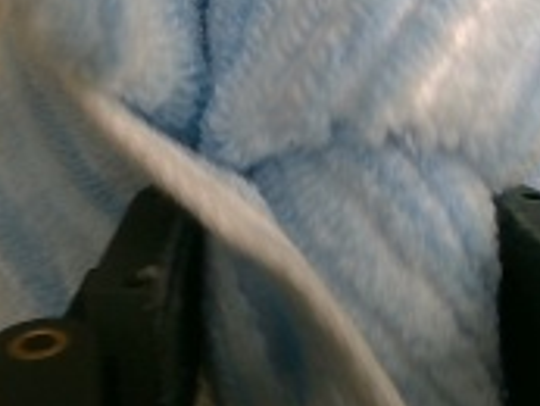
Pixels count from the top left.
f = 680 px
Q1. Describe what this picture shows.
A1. A close-up, slightly blurry view shows folds of fluffy blue and white fabric with dark gripper parts at the lower left and right edge.

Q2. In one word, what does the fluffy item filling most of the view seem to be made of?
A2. Fabric

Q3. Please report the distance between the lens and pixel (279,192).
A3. The camera depth at pixel (279,192) is 97 millimetres.

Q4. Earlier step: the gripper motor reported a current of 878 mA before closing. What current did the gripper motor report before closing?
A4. The gripper motor reported a current of 878 mA.

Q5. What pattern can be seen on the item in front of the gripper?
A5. It has soft blue and white stripes.

